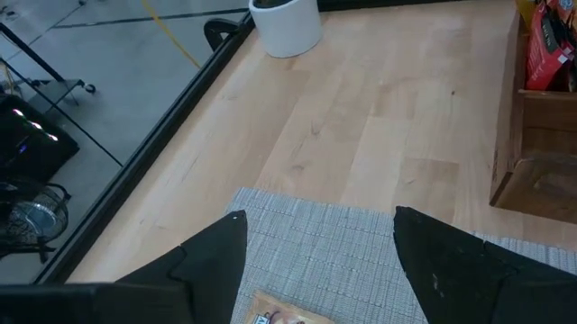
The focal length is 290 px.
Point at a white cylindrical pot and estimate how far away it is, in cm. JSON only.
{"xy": [287, 22], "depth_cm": 39.2}
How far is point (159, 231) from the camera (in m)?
0.307
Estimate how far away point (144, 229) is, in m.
0.315
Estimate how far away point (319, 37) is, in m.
0.434
